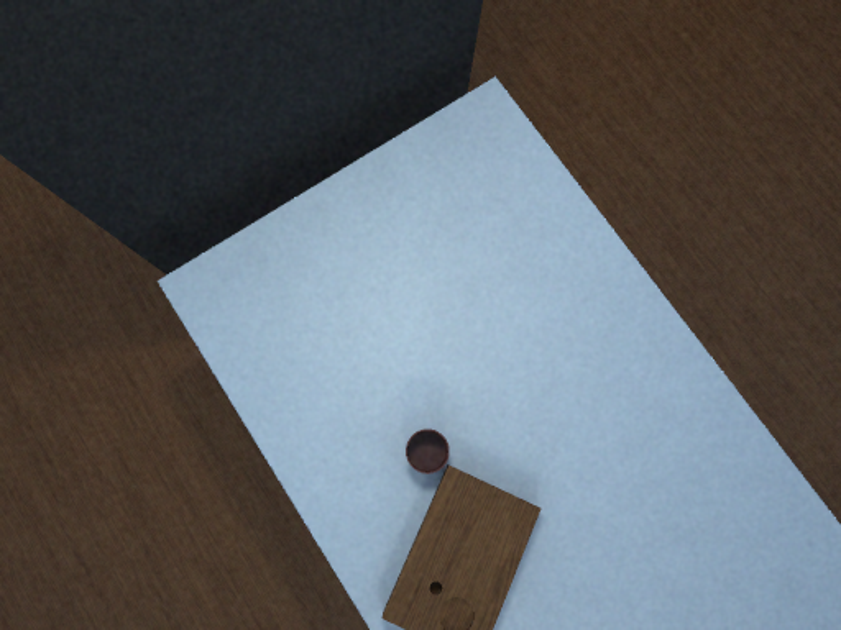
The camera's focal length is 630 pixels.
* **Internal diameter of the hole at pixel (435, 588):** 1.7 cm
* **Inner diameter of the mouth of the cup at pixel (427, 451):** 5.6 cm
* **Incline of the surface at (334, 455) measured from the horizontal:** 0 degrees
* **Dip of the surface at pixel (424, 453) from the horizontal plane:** 0 degrees
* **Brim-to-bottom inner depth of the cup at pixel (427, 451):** 4.8 cm
